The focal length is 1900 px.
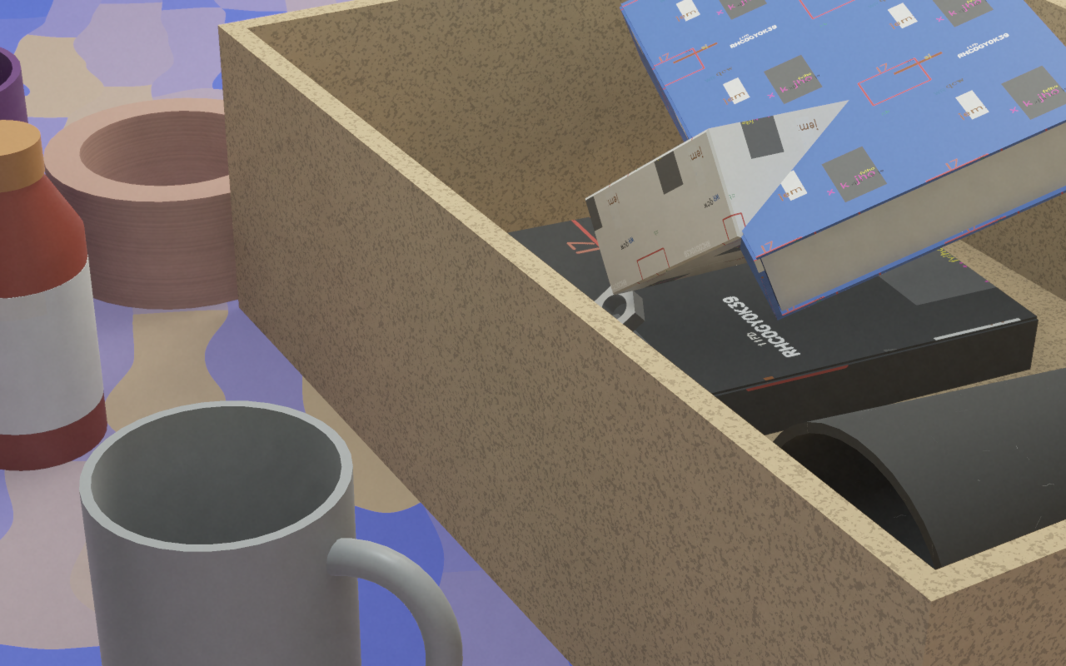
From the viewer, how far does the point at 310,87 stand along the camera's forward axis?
655mm

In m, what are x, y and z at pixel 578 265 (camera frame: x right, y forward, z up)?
(0.018, 0.745, 0.026)

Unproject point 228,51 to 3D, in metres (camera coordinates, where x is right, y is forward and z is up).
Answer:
(-0.113, 0.703, 0.104)

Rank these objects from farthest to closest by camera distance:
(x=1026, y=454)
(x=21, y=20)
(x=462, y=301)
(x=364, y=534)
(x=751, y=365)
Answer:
(x=21, y=20)
(x=751, y=365)
(x=364, y=534)
(x=462, y=301)
(x=1026, y=454)

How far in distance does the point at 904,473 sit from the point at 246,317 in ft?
1.181

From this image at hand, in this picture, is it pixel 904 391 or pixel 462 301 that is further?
pixel 904 391

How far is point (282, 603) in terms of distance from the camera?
1.618 feet

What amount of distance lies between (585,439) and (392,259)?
0.119 m

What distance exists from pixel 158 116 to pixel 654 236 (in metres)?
0.268

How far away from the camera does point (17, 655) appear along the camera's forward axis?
0.575m

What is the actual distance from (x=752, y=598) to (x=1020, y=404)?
0.091m

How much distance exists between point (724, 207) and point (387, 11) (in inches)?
7.38

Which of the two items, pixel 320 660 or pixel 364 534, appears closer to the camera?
pixel 320 660

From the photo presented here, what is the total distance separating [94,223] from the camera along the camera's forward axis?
0.752m

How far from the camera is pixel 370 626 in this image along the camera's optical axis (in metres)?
0.589

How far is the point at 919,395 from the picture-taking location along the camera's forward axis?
2.314ft

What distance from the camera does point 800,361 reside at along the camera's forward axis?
0.683 metres

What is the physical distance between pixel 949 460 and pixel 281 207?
306 millimetres

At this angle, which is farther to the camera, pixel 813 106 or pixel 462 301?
pixel 813 106

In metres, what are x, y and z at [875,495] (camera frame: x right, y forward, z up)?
(0.097, 0.538, -0.046)

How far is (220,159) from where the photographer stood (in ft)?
2.714

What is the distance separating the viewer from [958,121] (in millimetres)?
609

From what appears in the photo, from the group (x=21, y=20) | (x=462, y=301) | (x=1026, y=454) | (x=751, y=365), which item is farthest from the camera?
(x=21, y=20)
